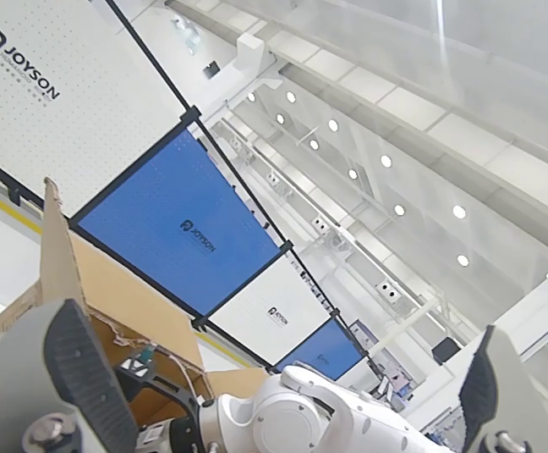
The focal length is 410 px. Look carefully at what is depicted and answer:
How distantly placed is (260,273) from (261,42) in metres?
5.50

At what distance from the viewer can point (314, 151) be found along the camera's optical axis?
8227 millimetres

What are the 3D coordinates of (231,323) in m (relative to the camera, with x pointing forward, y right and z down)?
(3.917, -0.419, 0.945)

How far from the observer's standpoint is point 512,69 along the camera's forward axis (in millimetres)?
5153

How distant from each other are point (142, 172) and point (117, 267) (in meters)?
2.23

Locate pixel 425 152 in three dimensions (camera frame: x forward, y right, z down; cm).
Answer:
(671.9, 241.9, -115.4)

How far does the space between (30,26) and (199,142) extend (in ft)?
3.50

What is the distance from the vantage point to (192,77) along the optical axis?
25.860 ft

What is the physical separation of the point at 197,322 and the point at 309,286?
124.5 centimetres

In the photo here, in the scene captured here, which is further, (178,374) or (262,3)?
(262,3)

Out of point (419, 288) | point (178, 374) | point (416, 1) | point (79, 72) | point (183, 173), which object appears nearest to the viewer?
point (178, 374)

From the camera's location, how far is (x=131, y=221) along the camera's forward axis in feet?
9.35

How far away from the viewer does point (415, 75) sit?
6362 mm

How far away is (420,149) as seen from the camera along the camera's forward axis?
678.9 centimetres

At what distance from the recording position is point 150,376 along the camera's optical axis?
412mm

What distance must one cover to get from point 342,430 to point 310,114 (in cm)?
813.9

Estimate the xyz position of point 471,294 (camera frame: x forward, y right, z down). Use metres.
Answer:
(6.845, 3.438, 1.152)

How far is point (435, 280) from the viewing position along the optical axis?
7.15 metres

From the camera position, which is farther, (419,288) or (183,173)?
(419,288)

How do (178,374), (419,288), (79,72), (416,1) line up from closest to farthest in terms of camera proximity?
(178,374)
(79,72)
(416,1)
(419,288)

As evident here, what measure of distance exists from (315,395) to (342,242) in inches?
279.97

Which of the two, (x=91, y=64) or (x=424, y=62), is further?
(x=424, y=62)

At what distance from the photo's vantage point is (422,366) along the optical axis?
6.49 metres
